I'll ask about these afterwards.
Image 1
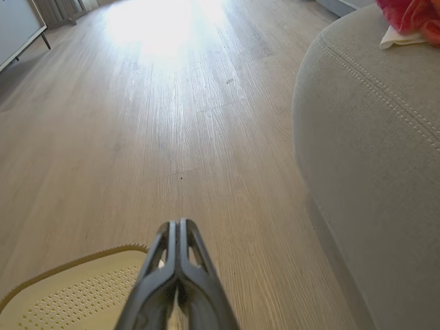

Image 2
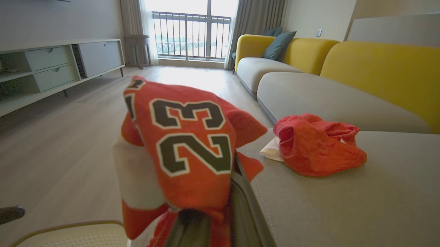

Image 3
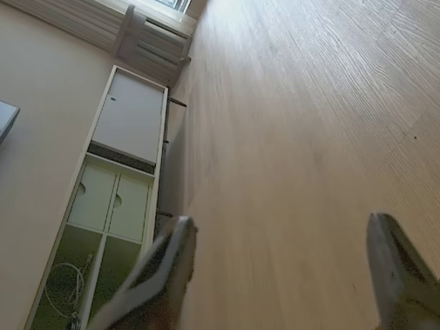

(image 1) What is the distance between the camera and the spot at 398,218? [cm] Roughly 28.0 centimetres from the viewpoint.
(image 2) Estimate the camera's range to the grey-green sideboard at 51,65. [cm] The grey-green sideboard at 51,65 sits about 126.2 centimetres away.
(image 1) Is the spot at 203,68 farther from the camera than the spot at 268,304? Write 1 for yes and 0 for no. 1
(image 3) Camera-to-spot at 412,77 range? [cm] Its depth is about 79.0 centimetres.
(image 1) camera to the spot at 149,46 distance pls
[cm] The camera is 173.4 centimetres from the spot at 149,46.
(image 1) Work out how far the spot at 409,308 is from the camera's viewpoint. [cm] Its depth is about 28.1 centimetres.
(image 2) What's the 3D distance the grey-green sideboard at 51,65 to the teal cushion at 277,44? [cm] Roughly 247.4 centimetres.
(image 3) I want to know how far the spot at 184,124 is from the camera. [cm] The depth is 274.2 centimetres.
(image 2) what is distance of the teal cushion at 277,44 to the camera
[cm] Roughly 237.2 centimetres.
